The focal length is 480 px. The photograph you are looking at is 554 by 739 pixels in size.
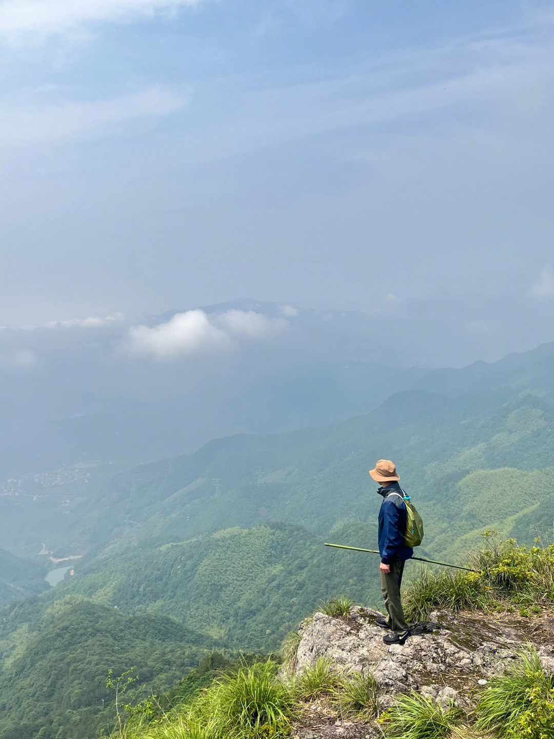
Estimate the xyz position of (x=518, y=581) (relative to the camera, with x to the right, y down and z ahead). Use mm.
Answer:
(4354, 3817, 8578)

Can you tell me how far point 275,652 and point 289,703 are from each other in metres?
4.04

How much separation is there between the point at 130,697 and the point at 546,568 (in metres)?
62.6

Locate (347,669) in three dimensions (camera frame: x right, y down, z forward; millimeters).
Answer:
(979, 4163, 6602)

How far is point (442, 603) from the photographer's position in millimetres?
8023

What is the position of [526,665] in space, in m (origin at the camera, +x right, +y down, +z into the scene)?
(2.87, 3.40, 5.47)

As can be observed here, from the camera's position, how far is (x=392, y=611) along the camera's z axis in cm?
700

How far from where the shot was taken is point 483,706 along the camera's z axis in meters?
5.27

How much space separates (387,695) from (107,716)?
68.0 m

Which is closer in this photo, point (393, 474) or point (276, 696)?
point (276, 696)

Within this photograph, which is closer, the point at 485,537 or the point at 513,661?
the point at 513,661

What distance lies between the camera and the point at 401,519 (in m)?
6.62

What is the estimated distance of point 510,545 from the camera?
31.5ft

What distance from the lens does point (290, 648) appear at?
28.9 ft

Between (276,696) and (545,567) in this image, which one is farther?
(545,567)

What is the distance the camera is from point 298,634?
8914mm

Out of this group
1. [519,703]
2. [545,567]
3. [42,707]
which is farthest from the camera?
[42,707]

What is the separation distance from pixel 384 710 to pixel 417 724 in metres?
0.63

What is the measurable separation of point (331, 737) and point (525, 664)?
7.88 ft

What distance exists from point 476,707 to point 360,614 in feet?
9.92

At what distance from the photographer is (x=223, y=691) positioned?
604cm

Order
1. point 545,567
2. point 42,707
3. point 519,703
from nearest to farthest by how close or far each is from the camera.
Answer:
point 519,703
point 545,567
point 42,707

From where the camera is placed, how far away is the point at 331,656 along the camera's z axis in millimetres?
7078
